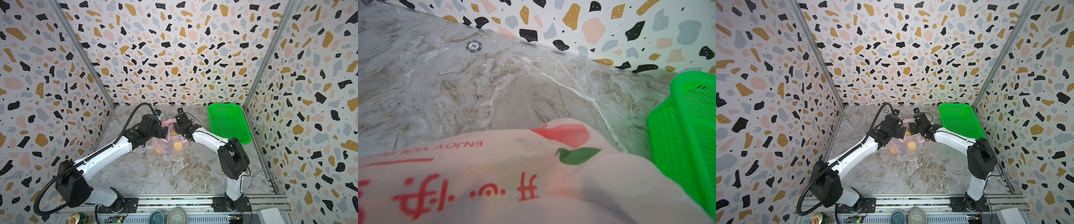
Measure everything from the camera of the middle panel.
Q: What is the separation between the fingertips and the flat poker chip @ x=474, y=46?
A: 0.361 m
